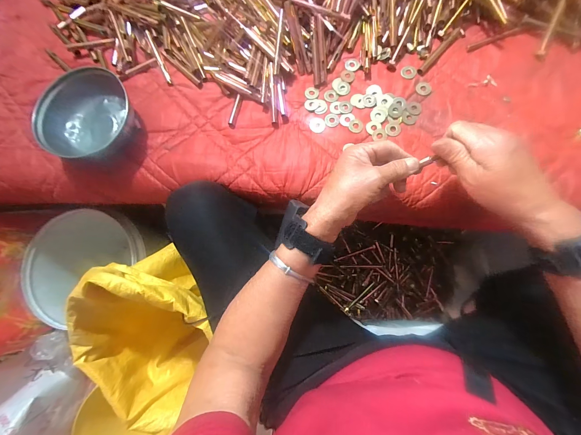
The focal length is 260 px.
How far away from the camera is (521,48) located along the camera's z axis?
1.261 ft

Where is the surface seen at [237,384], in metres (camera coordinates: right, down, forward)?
(-0.052, 0.164, 0.256)

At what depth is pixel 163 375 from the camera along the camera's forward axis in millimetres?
534

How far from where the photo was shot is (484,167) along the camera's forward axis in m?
0.252

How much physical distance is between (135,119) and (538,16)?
0.620m

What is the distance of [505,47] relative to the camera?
389 mm

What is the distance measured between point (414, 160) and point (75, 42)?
597 millimetres

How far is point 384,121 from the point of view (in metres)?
0.385

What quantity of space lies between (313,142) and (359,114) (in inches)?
3.17

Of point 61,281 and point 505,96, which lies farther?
point 61,281

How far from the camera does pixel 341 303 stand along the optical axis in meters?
0.673

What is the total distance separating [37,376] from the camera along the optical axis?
2.197 feet

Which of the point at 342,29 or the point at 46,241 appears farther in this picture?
the point at 46,241

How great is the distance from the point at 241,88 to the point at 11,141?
38.5cm

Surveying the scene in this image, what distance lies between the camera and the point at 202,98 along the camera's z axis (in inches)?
16.68

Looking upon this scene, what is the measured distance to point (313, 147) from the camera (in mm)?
387

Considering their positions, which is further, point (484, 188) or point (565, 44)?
point (565, 44)

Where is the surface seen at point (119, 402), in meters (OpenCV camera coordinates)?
(-0.296, 0.321, 0.453)

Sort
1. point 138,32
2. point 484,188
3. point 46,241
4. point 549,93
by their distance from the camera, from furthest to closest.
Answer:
point 46,241 > point 138,32 > point 549,93 > point 484,188

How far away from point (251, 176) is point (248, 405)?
27.8cm

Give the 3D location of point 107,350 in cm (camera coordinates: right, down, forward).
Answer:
(-33.1, 24.2, 47.5)

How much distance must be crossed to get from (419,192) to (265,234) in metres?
0.237

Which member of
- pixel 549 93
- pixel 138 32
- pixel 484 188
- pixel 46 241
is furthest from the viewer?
pixel 46 241
